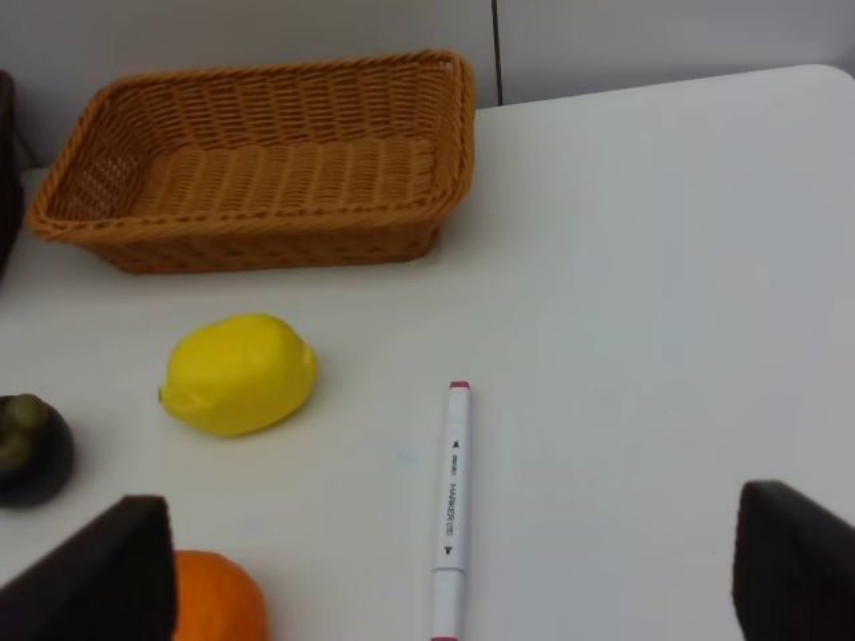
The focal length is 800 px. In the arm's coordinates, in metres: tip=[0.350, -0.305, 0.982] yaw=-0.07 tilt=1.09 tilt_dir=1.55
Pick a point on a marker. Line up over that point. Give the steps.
Marker: at (452, 506)
Where the gripper would land: below the image
Gap right in the image: about -0.019 m
Gap up in the image: about 0.140 m
Image right, in the arm's axes = (cos(yaw), sin(yaw)) = (cos(-0.07), sin(-0.07)) = (0.998, -0.070)
Image up, in the arm's axes = (-sin(yaw), cos(yaw)) = (0.070, 0.998)
Move = gap right * image right + gap up * image up = -0.019 * (0.998, -0.070) + 0.140 * (0.070, 0.998) = (-0.009, 0.141) m
New position = tip + move = (0.350, -0.305) + (-0.009, 0.141) = (0.341, -0.164) m
Distance to move = sqrt((-0.009)^2 + 0.141^2) = 0.141 m
Lined up before the move (within 0.02 m)? 0.141 >= 0.02, so no
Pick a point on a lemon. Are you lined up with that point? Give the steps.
Lemon: at (241, 374)
Where the gripper would land: below the image
Gap right in the image: about -0.128 m
Gap up in the image: about 0.208 m
Image right, in the arm's axes = (cos(yaw), sin(yaw)) = (cos(-0.07), sin(-0.07)) = (0.998, -0.070)
Image up, in the arm's axes = (-sin(yaw), cos(yaw)) = (0.070, 0.998)
Move = gap right * image right + gap up * image up = -0.128 * (0.998, -0.070) + 0.208 * (0.070, 0.998) = (-0.113, 0.217) m
New position = tip + move = (0.350, -0.305) + (-0.113, 0.217) = (0.237, -0.088) m
Distance to move = sqrt((-0.113)^2 + 0.217^2) = 0.245 m
Lined up (within 0.02 m)? 0.245 >= 0.02, so no
